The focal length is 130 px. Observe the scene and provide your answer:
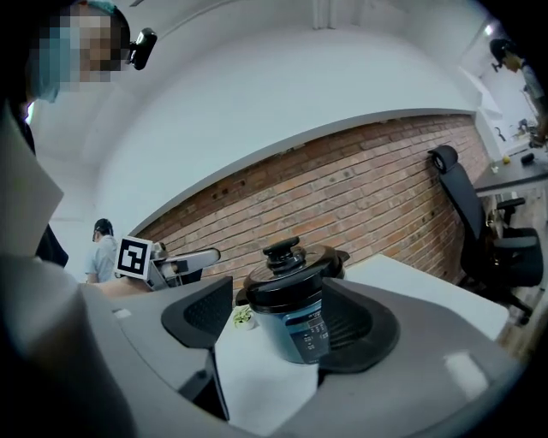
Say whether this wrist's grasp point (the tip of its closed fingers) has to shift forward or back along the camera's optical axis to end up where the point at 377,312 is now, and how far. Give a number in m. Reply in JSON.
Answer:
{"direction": "back", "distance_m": 0.064}

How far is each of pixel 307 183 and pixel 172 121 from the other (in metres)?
1.002

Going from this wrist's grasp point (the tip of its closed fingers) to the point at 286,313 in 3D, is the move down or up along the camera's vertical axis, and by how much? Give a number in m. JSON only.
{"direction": "down", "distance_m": 0.109}

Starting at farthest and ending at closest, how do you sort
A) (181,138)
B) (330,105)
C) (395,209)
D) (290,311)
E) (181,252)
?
(181,252)
(181,138)
(395,209)
(330,105)
(290,311)

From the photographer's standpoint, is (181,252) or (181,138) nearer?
(181,138)

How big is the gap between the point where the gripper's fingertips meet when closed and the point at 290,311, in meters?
0.135

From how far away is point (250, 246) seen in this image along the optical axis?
67.9 cm

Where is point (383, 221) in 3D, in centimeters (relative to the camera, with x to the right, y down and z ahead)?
(56.2, 2.1, 56.1)

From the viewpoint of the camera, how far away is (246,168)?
0.698 m

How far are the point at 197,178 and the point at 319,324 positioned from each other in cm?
73.2

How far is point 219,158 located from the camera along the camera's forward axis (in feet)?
1.866

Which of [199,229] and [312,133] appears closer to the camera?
[312,133]

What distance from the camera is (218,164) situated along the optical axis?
56.9cm

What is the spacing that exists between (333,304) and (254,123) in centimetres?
71.6

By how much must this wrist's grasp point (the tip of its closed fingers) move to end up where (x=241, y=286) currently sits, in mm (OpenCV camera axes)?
(-191, 346, 574)

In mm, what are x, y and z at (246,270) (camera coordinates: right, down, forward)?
(-163, 299, 678)

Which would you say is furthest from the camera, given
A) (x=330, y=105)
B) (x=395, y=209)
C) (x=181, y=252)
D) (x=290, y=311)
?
(x=181, y=252)

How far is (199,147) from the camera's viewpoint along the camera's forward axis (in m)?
0.589

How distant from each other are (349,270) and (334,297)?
24.34 inches

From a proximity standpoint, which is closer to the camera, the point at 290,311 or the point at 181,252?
the point at 290,311

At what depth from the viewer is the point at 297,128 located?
20.29 inches

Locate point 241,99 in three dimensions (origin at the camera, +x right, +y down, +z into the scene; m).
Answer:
(-0.189, -0.661, 0.567)

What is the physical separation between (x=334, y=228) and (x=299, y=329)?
518 millimetres

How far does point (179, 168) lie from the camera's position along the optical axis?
605 millimetres

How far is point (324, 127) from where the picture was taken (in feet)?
1.704

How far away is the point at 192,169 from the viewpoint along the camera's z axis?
0.592 metres

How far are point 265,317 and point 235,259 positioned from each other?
528 mm
